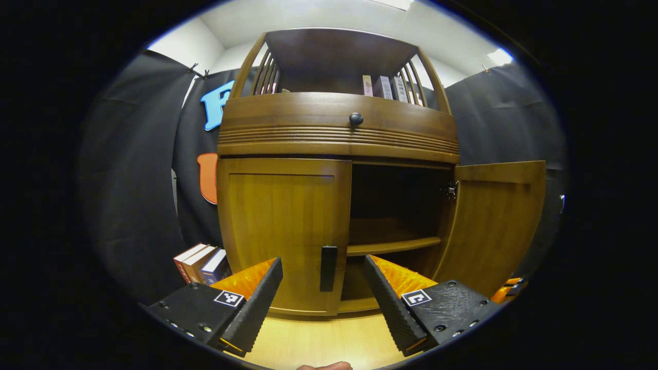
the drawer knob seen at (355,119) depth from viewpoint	27.9 cm
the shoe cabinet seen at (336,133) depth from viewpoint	29.4 cm
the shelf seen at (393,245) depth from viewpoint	34.3 cm
